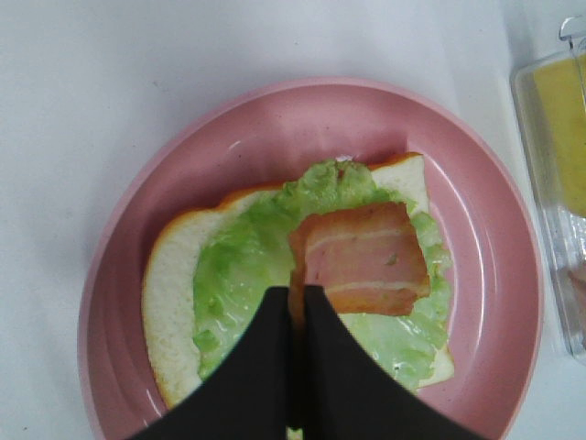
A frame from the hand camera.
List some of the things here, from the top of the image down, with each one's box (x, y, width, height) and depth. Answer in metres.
- clear plastic container: [512, 16, 74, 349]; 0.230 m
- pink plate: [79, 78, 463, 361]; 0.199 m
- white bread slice: [142, 154, 311, 254]; 0.174 m
- green lettuce leaf: [193, 160, 257, 230]; 0.178 m

